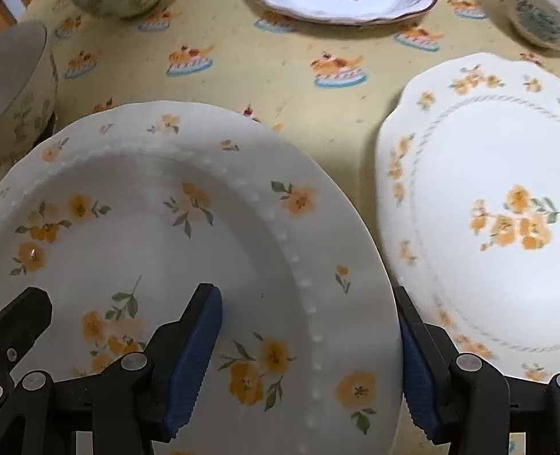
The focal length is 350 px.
<question>Between the surface at (227, 319) and the surface at (109, 33), which is nearer the lens?</question>
<answer>surface at (227, 319)</answer>
<question>Would you say the surface at (382, 116) lies more than 40cm from where the camera is? (Y/N)</question>
<answer>N</answer>
<question>Please determine how far apart the surface at (227, 319) and the surface at (216, 246) are. Give it in centimetres. Leave out the unit.</question>
<answer>2.7</answer>
<question>Roughly how far is the surface at (382, 116) from the surface at (458, 115) in the actual scene in centimetres? Leave out the unit.</question>
<answer>5.0</answer>
